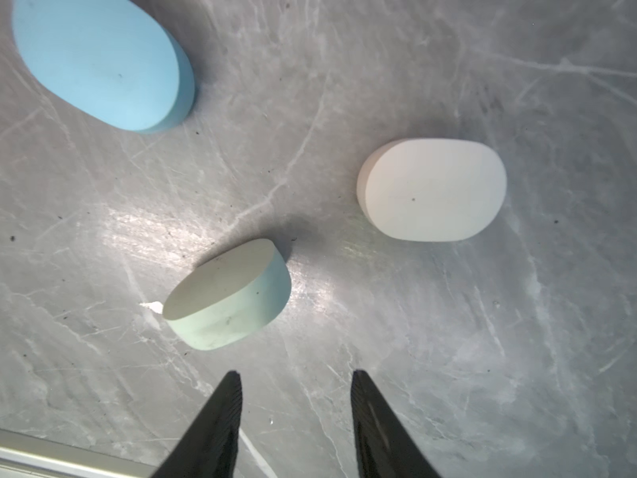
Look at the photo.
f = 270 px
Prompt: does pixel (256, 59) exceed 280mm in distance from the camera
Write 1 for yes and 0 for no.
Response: 0

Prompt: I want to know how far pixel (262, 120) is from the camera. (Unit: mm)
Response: 122mm

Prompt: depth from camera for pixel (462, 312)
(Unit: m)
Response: 0.165m

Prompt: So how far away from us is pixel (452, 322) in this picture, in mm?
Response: 167mm

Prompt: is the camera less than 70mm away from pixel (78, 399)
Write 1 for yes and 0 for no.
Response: 0

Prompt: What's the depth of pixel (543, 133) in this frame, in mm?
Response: 137mm

